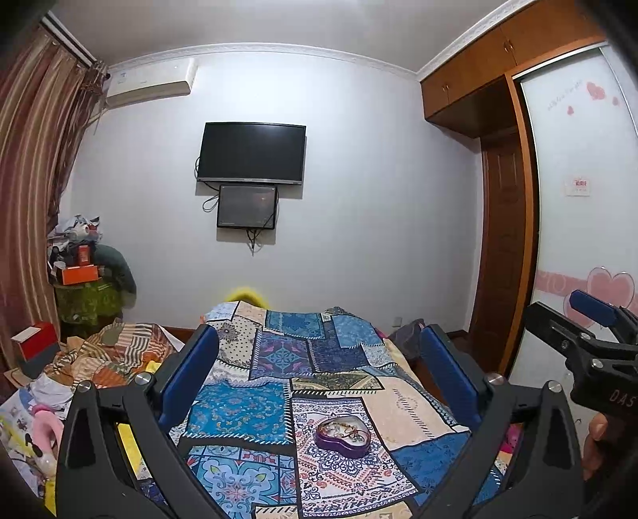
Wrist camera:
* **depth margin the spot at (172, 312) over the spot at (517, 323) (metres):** 0.62
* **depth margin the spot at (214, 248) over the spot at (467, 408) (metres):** 1.55
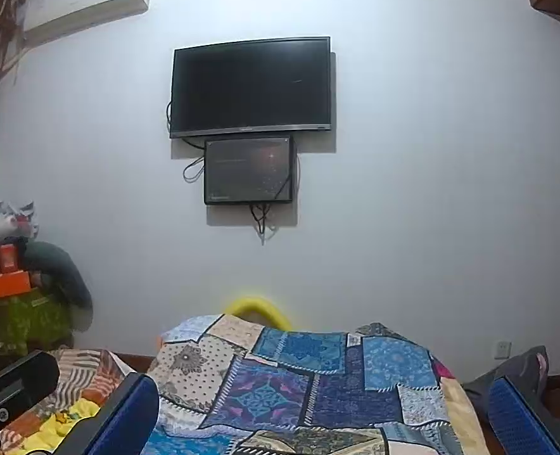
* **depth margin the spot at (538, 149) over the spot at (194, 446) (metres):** 0.98
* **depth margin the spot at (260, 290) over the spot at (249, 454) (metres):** 1.27
